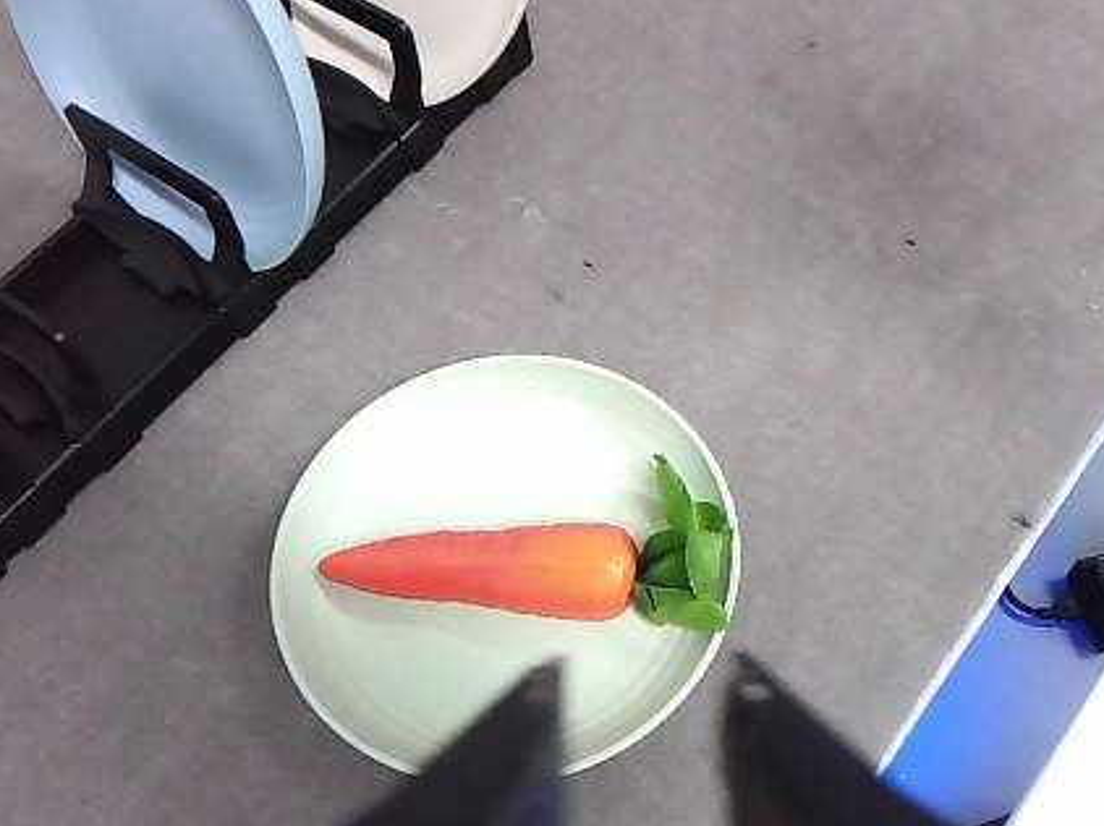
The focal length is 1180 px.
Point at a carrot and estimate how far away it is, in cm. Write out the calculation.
Location: (558, 568)
Opposite edges: (320, 571), (634, 571)
Size in the image = 634 - 320 = 314 px
Physical size ≈ 14.0 cm
Depth = focal length × physical size / size in the image = 1180 × 14.0 / 314 = 52.6 cm
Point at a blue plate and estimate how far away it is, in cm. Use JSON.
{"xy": [150, 22], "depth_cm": 56.4}
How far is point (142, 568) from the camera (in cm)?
54.5
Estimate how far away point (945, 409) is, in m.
0.567
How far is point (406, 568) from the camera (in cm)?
51.0
